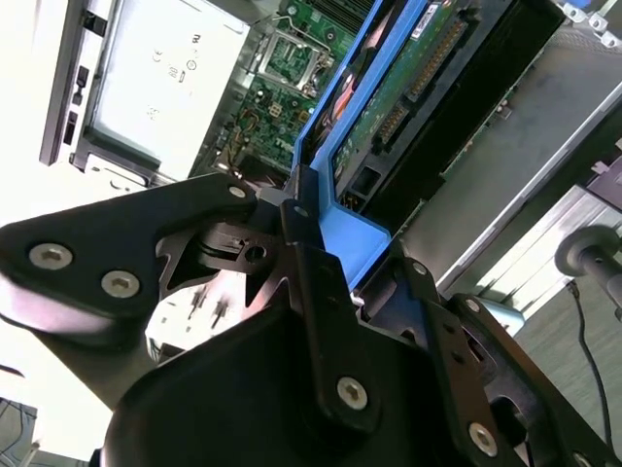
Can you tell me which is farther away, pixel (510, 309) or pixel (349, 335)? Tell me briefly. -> Pixel (510, 309) lies farther out.
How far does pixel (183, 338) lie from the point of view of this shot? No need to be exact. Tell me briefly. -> The depth is 62 centimeters.
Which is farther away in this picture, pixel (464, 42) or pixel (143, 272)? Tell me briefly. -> Pixel (464, 42) is further.
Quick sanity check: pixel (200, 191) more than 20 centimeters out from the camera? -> nope
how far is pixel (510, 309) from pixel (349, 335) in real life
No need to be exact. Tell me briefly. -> That's roughly 57 centimeters.
